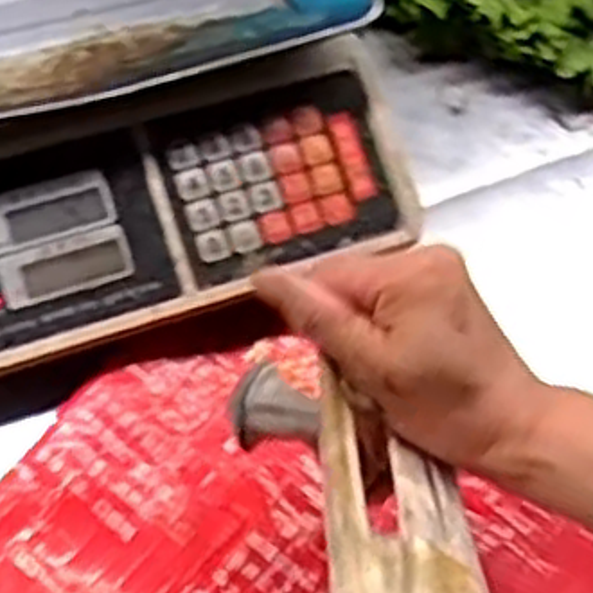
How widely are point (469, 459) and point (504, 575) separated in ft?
0.466

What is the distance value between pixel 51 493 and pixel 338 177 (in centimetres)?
22.5

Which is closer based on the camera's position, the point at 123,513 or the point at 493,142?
the point at 123,513

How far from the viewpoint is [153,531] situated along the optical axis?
0.559 meters

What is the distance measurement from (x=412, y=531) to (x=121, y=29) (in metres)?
0.323

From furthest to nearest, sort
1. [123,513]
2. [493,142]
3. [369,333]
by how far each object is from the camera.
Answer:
[493,142] → [123,513] → [369,333]

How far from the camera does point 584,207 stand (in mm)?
746

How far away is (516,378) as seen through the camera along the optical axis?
0.454 metres

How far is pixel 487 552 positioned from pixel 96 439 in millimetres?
199

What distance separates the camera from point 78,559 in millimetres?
544

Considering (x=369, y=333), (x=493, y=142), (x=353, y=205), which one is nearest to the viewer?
(x=369, y=333)

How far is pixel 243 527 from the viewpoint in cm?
56.8

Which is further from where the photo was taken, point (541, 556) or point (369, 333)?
point (541, 556)

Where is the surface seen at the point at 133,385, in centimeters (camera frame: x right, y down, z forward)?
(-8.4, 4.6, 59.4)

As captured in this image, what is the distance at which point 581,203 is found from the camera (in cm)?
74.4

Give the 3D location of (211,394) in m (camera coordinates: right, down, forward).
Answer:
(-0.044, 0.051, 0.602)

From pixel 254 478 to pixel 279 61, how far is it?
0.703 ft

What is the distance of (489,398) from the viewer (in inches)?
17.58

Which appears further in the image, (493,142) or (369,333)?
(493,142)

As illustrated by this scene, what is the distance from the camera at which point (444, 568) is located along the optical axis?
0.413 meters

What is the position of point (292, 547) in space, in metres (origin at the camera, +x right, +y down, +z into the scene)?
(-0.003, 0.120, 0.564)

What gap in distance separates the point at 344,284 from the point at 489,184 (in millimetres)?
276

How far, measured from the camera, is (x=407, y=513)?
43.3 cm
